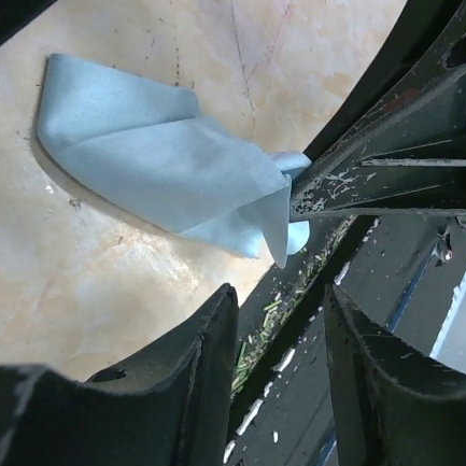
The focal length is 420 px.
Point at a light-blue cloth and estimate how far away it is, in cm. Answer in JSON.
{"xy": [133, 136], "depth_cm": 15.7}
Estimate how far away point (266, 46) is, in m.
0.21
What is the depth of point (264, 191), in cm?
14.7
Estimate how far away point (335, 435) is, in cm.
24.6
